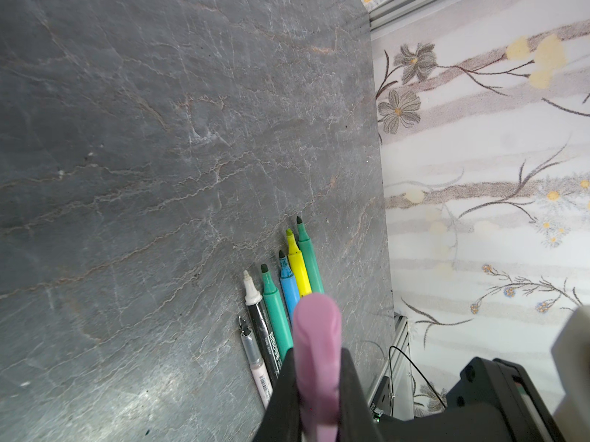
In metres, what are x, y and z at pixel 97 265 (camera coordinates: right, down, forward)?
(-0.103, 0.022, 0.142)

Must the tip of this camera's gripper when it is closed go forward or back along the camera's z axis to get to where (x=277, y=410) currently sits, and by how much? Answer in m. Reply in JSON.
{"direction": "back", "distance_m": 0.028}

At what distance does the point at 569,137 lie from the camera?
42.1 cm

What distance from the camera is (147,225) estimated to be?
16.1 cm

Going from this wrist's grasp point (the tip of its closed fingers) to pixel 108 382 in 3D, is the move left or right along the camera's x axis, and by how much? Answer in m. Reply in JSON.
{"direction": "left", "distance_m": 0.107}

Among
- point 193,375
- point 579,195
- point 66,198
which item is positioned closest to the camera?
point 66,198

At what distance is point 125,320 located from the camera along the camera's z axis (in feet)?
0.49

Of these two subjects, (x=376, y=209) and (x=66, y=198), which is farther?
(x=376, y=209)

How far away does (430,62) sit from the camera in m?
0.54

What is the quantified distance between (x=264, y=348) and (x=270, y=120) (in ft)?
0.67

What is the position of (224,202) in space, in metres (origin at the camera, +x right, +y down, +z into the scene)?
(-0.055, -0.014, 0.206)

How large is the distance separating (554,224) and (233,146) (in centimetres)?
63.2

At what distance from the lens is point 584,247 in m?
0.43

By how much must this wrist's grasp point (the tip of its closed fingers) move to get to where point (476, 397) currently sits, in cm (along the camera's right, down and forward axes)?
(8.4, 3.5, 2.5)

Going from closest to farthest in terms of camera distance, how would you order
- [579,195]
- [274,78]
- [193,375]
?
1. [193,375]
2. [274,78]
3. [579,195]

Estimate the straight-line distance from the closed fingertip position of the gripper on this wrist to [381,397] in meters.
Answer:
0.47

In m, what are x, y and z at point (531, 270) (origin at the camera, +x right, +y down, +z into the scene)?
(0.515, 0.101, 0.487)

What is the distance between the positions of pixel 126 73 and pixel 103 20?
26 mm

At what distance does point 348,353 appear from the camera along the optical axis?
0.09 meters

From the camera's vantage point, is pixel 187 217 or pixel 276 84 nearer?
pixel 187 217

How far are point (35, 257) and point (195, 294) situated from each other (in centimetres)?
8.3

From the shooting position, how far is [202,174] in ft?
0.63

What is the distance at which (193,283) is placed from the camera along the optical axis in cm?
18.3

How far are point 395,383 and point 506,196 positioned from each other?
1.500 feet

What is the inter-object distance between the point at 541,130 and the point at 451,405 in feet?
1.89

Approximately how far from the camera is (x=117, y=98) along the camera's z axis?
152mm

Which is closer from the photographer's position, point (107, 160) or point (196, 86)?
point (107, 160)
